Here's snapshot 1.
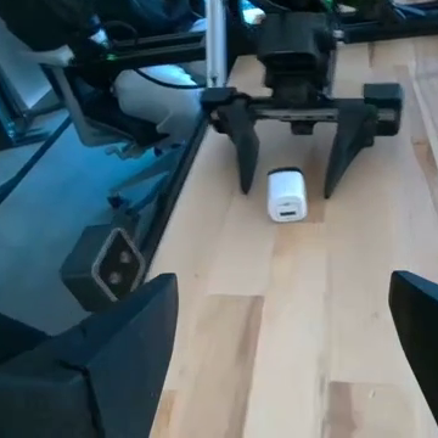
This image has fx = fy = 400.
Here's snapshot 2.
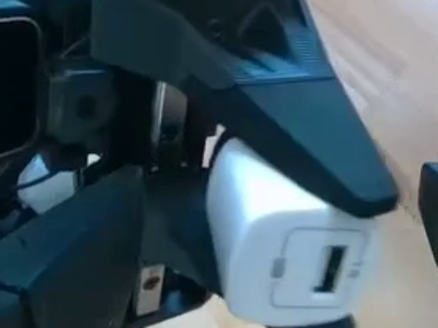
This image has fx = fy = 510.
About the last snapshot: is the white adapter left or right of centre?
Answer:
Right
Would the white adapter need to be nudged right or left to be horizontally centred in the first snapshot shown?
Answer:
Left
